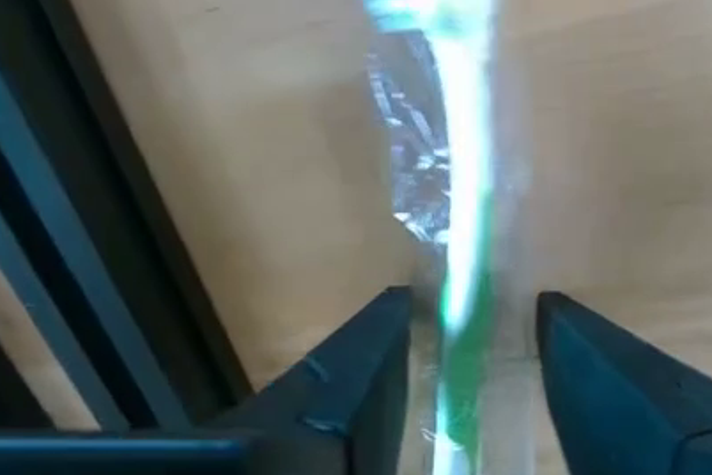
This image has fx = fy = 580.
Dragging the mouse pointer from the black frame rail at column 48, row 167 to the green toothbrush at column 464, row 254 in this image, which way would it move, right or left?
Right
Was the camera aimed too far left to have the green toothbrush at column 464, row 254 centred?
Yes
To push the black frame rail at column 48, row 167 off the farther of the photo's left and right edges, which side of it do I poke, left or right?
Left
